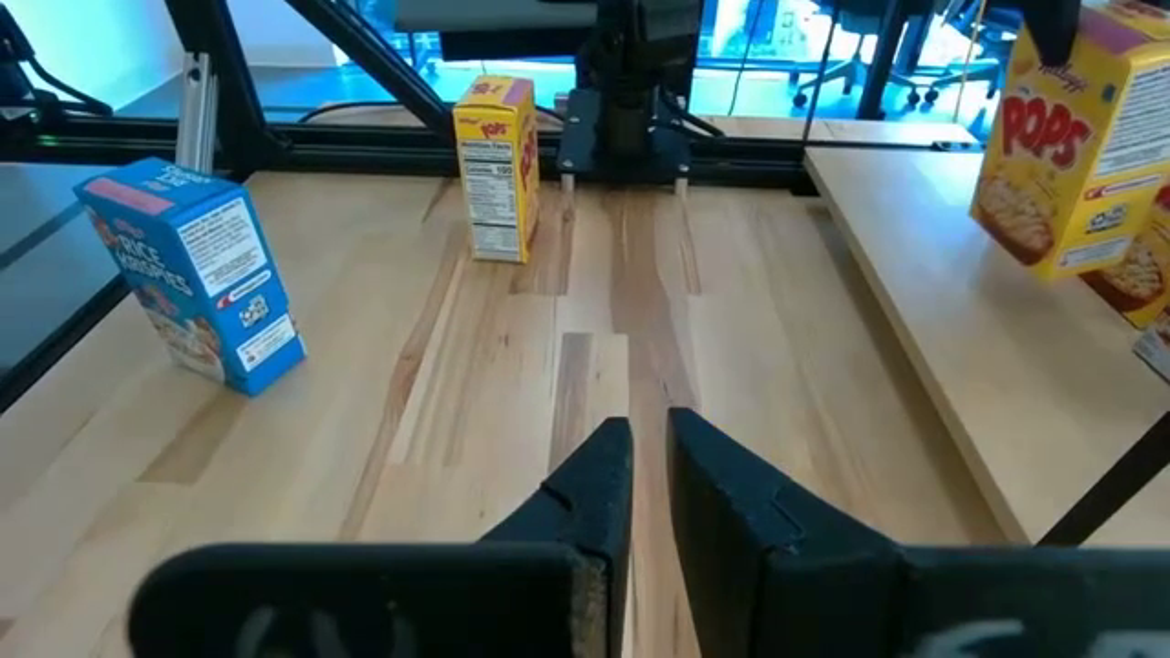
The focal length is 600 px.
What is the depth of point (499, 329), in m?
0.408
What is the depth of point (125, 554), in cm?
27.6
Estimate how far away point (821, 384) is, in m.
0.376
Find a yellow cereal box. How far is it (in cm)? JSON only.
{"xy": [498, 106], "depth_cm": 39.5}
